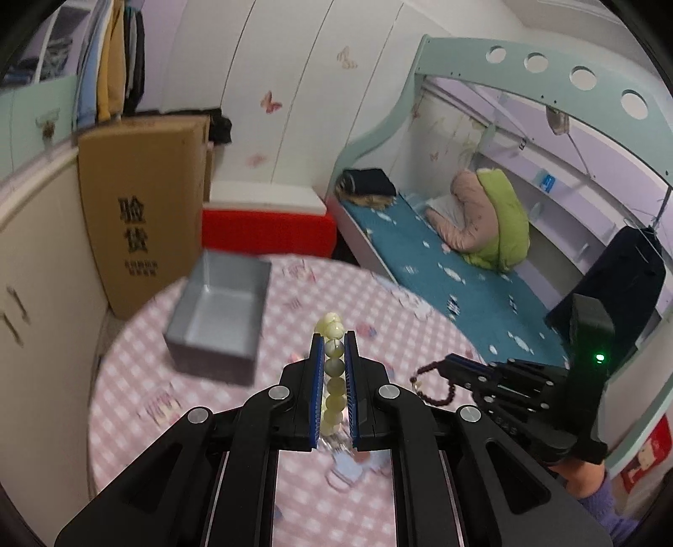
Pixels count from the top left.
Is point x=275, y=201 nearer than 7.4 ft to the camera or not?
yes
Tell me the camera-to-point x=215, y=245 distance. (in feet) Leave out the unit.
4.1
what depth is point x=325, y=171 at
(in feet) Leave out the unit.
5.1
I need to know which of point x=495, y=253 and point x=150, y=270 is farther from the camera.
point x=495, y=253
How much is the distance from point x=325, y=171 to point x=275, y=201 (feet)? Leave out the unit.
1.5
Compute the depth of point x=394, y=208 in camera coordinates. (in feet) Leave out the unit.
5.3
